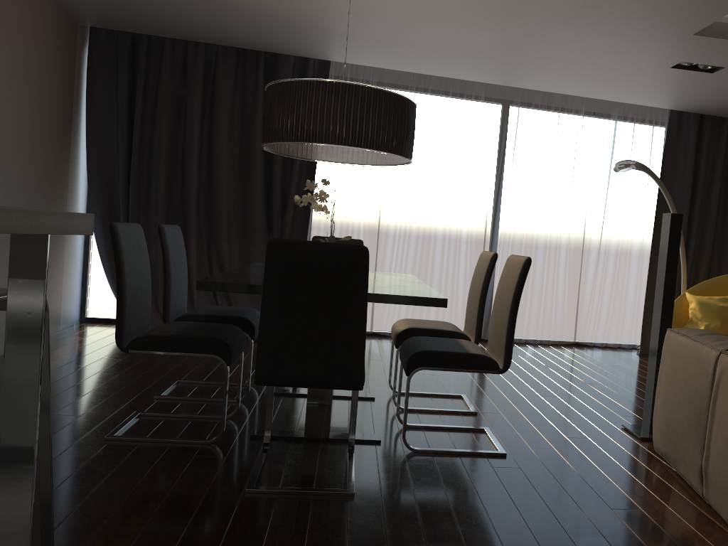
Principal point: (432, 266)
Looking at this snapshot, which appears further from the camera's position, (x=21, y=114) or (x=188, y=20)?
(x=188, y=20)

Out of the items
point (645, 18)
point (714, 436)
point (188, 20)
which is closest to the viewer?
point (714, 436)

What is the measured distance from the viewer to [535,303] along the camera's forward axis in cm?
656

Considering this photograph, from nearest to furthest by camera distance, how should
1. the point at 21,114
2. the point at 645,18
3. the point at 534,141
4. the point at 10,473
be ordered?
the point at 10,473
the point at 645,18
the point at 21,114
the point at 534,141

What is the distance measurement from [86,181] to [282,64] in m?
2.03

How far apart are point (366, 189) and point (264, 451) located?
12.2 ft

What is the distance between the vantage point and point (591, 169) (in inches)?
260

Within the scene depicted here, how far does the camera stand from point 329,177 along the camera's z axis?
605 centimetres

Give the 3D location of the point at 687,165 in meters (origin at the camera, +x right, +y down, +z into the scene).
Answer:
(2.61, -1.04, 6.42)

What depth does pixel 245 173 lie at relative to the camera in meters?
5.68

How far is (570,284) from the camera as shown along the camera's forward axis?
6.66 metres

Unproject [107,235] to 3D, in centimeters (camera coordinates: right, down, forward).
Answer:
(-286, -27, 550)

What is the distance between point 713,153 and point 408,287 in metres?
4.80

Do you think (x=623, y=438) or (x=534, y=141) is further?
(x=534, y=141)

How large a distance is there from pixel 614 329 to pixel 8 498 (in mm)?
6242

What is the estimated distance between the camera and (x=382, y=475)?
2630 millimetres

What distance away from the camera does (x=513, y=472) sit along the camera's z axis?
2.80 meters

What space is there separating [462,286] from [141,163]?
3.18 metres

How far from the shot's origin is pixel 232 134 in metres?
5.64

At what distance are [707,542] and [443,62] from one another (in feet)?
13.6

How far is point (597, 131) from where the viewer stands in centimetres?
660

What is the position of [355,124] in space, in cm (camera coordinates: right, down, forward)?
(-37, -68, 298)

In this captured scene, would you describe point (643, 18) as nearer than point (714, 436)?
No
